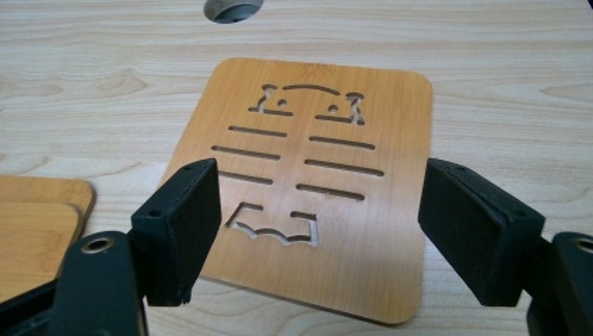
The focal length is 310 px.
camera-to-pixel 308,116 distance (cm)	18.1
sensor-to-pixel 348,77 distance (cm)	19.3
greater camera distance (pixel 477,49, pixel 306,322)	pixel 477,49
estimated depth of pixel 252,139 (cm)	17.9
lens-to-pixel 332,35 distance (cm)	21.5
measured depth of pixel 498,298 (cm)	7.1
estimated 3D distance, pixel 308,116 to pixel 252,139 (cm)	3.6
